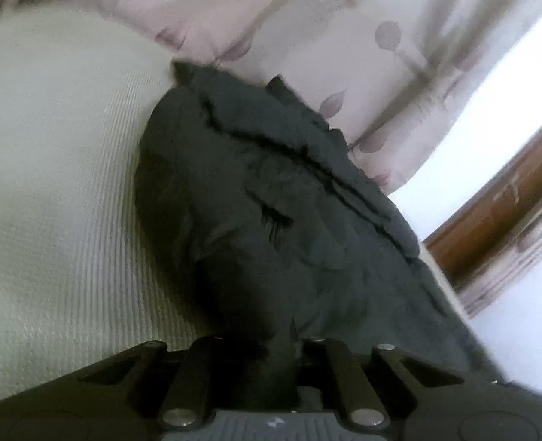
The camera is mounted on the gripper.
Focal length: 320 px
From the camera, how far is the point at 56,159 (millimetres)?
166mm.
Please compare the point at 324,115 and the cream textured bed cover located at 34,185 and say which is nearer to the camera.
The cream textured bed cover located at 34,185.
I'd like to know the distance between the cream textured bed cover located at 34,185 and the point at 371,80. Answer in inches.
29.6in.
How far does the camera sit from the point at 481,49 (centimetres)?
58.8cm.
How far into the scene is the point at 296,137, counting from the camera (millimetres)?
400mm.
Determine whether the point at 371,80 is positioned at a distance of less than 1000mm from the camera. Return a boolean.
True
